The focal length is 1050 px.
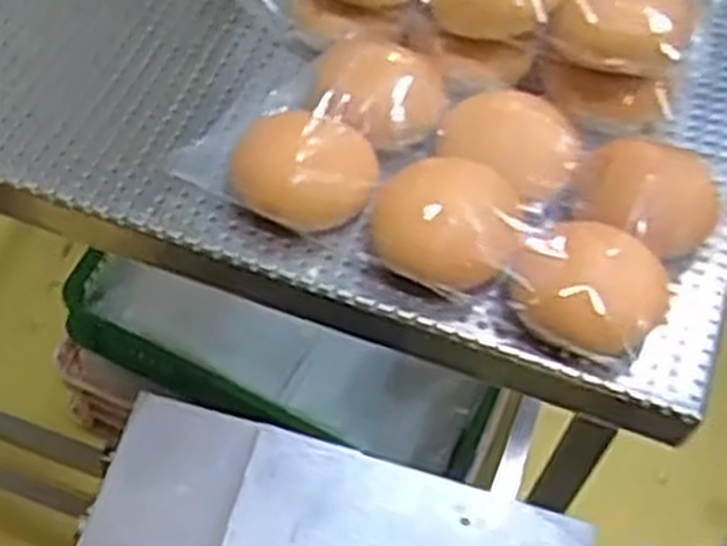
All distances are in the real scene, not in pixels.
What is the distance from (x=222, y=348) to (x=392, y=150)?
745 mm

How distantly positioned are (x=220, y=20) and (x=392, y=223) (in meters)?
0.281

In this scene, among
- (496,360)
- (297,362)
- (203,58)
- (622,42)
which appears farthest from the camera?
(297,362)

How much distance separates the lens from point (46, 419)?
70.99 inches

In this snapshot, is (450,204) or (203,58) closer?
(450,204)

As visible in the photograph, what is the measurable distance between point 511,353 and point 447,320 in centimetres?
4.7

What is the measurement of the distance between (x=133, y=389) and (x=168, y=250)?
0.799 m

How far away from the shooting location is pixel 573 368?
2.299ft

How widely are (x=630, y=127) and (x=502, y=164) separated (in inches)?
4.94

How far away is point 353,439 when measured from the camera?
1.494 meters

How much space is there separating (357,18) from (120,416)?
826mm

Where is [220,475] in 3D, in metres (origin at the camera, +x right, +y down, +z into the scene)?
(-0.092, 0.131, 0.663)

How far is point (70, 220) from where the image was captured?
0.754 m

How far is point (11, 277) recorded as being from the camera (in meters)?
1.688

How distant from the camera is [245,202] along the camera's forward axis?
735mm

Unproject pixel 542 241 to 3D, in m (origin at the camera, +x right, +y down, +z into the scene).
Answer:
(0.116, -0.019, 0.717)

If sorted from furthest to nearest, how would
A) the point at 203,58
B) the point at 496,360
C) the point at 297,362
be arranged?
the point at 297,362, the point at 203,58, the point at 496,360

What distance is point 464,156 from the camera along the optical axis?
2.476ft

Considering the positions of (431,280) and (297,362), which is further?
(297,362)

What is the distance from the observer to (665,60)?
793mm

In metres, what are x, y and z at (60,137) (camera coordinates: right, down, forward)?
(-0.276, -0.123, 0.946)

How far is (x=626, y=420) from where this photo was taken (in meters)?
0.710
